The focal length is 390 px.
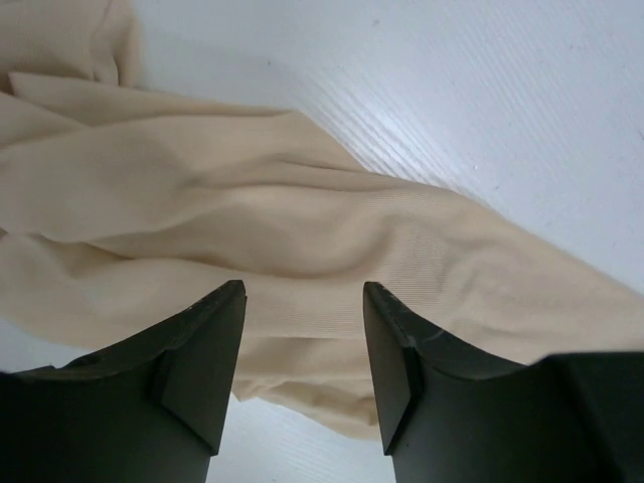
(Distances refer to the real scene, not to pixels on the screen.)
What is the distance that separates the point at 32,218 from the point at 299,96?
0.155m

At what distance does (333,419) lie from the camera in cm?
29.1

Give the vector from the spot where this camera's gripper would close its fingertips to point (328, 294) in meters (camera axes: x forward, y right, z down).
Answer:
(0.102, 0.008, 0.014)

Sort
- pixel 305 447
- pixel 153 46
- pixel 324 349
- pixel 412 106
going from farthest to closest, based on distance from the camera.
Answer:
pixel 305 447 > pixel 324 349 > pixel 412 106 > pixel 153 46

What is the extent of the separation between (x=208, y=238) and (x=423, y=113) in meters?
0.147

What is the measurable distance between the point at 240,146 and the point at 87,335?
0.461ft

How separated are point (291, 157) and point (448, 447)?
0.607ft

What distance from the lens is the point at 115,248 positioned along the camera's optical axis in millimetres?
220

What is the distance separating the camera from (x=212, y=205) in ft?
0.734

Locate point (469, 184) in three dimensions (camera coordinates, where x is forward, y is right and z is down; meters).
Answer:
(0.254, 0.094, -0.040)

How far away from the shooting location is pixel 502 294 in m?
0.280

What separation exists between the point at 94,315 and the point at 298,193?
0.137 m

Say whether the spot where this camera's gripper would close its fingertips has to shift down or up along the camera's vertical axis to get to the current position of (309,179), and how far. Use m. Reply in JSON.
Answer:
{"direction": "up", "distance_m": 0.056}

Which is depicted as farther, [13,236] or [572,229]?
[572,229]

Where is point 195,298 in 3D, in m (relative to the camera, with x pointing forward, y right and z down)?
(0.232, -0.076, 0.030)

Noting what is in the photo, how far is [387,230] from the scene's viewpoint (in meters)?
0.252

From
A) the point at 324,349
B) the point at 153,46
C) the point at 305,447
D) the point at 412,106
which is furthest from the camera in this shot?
the point at 305,447

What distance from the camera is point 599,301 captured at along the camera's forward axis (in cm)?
30.8

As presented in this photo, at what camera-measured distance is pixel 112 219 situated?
214mm

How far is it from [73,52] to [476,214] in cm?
24.4

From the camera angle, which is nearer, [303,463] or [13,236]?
[13,236]

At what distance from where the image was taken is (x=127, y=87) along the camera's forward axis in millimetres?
196

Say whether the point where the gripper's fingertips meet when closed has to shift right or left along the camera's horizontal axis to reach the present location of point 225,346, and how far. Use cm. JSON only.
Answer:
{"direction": "left", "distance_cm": 2.5}

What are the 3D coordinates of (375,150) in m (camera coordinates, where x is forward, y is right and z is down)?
(0.234, 0.030, -0.057)

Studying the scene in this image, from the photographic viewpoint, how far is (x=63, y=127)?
0.195 metres

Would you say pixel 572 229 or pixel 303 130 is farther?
pixel 572 229

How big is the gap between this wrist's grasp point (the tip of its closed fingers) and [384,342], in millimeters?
46
